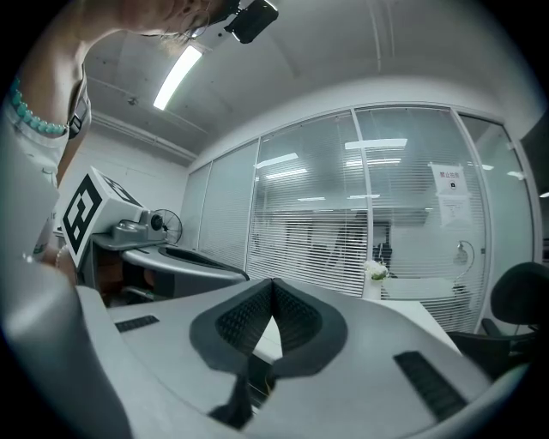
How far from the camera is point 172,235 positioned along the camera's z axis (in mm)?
2285

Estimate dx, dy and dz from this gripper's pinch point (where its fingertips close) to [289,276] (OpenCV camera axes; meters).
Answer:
(0.120, 0.453, 0.919)

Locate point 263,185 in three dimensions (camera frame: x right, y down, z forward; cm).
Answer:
(-12.9, -32.6, 133.7)

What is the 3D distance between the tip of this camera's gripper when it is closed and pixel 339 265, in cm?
91.4

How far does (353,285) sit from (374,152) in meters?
0.996

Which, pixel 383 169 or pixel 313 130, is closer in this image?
pixel 383 169

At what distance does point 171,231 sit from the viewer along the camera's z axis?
7.376ft

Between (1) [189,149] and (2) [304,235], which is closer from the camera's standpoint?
(2) [304,235]

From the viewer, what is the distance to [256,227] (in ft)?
4.269

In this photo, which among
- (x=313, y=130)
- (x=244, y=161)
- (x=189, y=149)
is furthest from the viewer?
(x=189, y=149)

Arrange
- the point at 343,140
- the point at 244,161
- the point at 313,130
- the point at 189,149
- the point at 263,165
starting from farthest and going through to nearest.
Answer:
the point at 189,149 → the point at 244,161 → the point at 263,165 → the point at 313,130 → the point at 343,140

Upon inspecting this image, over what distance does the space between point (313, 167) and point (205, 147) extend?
2.551 metres

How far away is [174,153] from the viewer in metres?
2.404

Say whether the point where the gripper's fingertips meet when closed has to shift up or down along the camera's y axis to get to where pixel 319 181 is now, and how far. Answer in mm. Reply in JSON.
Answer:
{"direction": "up", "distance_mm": 344}

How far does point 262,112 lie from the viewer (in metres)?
1.619

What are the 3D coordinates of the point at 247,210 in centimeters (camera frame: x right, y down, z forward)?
(-31.5, -6.6, 140.3)

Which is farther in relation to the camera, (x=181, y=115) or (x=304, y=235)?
(x=181, y=115)

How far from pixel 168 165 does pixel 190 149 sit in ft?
2.091

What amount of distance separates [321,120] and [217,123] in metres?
2.428

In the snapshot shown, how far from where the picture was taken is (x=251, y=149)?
5.129 ft

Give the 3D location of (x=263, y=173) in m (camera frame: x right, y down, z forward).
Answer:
(-0.133, -0.467, 1.364)

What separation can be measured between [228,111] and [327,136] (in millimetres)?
2324

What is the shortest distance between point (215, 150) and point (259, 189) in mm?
1510

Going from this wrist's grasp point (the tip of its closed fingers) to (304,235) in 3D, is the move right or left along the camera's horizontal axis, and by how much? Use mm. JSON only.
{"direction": "right", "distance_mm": 240}

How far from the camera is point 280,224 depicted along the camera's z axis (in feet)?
3.804

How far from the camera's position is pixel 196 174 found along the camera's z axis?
2387 millimetres

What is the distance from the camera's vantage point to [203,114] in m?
2.113
